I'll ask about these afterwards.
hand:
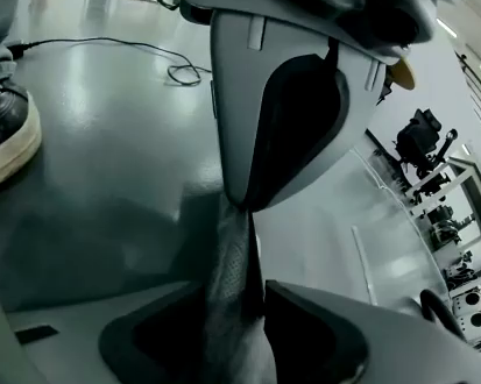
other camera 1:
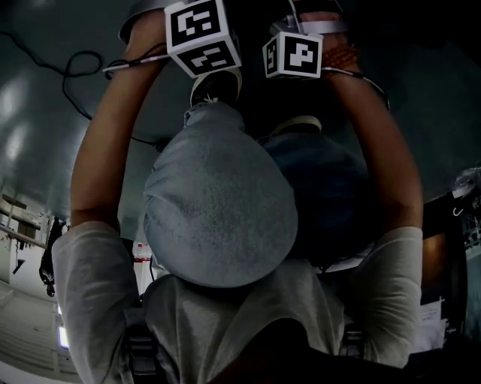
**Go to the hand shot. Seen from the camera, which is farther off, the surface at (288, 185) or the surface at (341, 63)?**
The surface at (288, 185).

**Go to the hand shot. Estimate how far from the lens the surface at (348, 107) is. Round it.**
~9 centimeters.

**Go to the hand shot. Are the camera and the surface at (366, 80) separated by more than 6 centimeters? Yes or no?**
Yes.

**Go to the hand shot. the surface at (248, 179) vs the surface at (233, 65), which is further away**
The surface at (248, 179).

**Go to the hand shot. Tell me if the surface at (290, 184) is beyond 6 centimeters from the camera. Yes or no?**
Yes.

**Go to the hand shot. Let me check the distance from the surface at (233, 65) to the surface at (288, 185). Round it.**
~8 centimeters.

